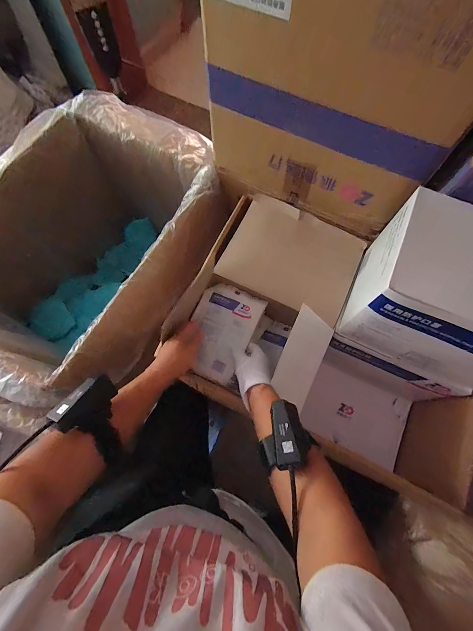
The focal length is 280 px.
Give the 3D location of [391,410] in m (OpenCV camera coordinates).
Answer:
(0.371, 0.227, 0.659)

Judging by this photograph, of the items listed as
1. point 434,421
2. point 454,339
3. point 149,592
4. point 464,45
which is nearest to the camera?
point 149,592

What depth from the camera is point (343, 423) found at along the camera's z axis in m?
0.736

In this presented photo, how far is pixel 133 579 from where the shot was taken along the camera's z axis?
21.8cm

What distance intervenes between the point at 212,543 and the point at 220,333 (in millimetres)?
318

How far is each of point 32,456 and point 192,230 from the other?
487 mm

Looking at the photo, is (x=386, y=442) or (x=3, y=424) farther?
(x=386, y=442)

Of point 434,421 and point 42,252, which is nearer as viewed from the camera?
point 434,421

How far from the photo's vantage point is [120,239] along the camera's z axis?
100.7 centimetres

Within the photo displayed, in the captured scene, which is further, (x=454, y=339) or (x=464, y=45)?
(x=454, y=339)

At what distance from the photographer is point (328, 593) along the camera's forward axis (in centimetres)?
21.1

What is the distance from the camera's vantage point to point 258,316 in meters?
0.553

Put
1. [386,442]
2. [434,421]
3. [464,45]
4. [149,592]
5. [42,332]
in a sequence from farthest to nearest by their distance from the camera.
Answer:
[42,332]
[386,442]
[434,421]
[464,45]
[149,592]

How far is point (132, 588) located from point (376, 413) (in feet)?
2.095

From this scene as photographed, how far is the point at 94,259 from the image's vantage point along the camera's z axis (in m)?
0.969

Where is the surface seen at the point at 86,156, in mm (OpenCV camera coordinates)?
(-416, -441, 765)

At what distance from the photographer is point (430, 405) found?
1.954 feet

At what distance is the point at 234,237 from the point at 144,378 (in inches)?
13.32

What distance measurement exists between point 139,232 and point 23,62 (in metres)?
1.263

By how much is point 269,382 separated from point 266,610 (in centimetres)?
25.4

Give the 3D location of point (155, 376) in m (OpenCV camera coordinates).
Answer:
(-0.115, 0.087, 0.391)

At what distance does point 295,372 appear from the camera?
0.463 metres

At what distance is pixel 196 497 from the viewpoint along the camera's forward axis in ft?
1.316
